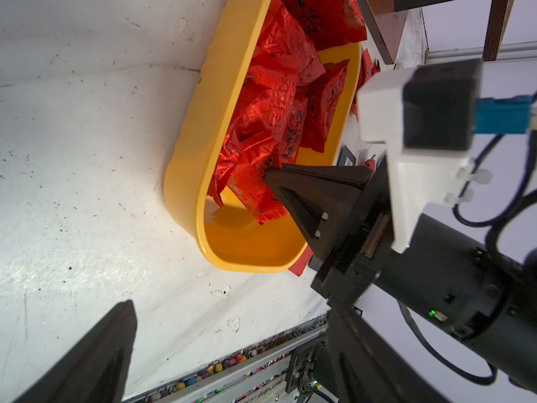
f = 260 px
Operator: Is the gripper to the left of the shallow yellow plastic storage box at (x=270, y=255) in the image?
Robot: Yes.
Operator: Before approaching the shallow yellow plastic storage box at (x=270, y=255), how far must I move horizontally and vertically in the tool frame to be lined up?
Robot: 3.3 centimetres to the right and 8.8 centimetres down.
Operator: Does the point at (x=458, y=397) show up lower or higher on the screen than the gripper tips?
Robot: Lower.
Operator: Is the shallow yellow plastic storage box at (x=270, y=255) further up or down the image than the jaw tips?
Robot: Up.
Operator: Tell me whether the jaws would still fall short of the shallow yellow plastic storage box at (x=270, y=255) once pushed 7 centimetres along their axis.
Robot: Yes.
